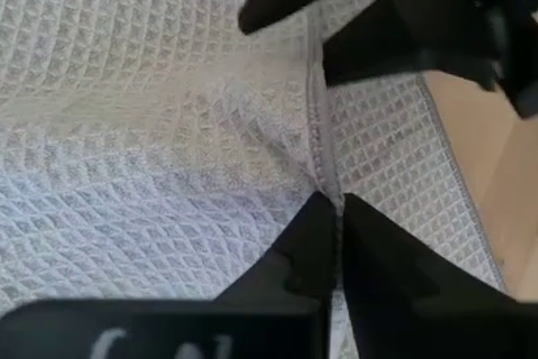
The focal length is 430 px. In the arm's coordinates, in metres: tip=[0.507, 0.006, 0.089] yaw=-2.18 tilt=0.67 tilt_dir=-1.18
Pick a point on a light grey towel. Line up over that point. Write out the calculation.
Light grey towel: at (112, 139)
Where the gripper would land: (237, 222)
Gap right in the picture ≈ -0.052 m
Gap up in the picture ≈ 0.031 m
Picture right, in the arm's axes = (cos(yaw), sin(yaw)) = (cos(-2.18), sin(-2.18)) = (-0.572, -0.820)
Picture up, in the arm's axes = (-sin(yaw), cos(yaw)) = (0.820, -0.572)
Move = gap right · picture right + gap up · picture up = -0.052 · (-0.572, -0.820) + 0.031 · (0.820, -0.572) = (0.055, 0.025) m
New position = tip + move = (0.507, 0.006) + (0.055, 0.025) = (0.562, 0.031) m
Length of the move = √(0.055² + 0.025²) = 0.060 m
Lined up before moving (within 0.02 m)? 0.060 ≥ 0.02, so no
